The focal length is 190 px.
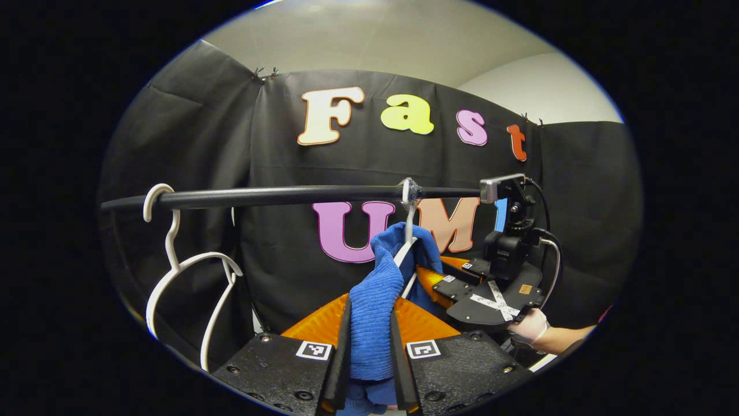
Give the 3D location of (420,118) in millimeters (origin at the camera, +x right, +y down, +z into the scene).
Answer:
(212, -435, 654)

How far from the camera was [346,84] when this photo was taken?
23.60 inches

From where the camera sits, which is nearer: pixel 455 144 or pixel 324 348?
pixel 324 348

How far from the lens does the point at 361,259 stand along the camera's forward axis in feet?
2.251

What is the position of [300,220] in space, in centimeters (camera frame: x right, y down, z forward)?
(-25.2, 4.1, 64.6)

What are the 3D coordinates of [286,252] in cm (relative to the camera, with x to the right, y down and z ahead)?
(-32.1, 18.4, 65.2)

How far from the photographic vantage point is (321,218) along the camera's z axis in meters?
0.649

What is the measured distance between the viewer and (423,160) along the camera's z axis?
0.683 meters

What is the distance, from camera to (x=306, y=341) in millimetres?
62

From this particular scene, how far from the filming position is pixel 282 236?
2.110 ft

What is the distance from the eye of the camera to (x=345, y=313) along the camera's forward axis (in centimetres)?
10.5

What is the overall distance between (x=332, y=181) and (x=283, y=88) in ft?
1.819

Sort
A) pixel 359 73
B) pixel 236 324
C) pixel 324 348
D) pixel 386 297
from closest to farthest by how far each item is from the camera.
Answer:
pixel 324 348 < pixel 386 297 < pixel 236 324 < pixel 359 73

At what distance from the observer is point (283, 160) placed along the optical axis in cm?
62.2

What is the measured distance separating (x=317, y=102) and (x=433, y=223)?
2.346 feet

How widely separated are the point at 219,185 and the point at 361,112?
615 mm

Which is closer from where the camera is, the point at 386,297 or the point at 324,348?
the point at 324,348

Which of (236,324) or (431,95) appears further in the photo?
(431,95)

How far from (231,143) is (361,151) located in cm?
52.2

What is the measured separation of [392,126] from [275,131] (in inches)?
18.40

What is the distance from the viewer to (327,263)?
26.69 inches

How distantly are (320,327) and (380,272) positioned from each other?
0.076 metres

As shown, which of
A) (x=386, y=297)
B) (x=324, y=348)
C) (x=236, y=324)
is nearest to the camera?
(x=324, y=348)
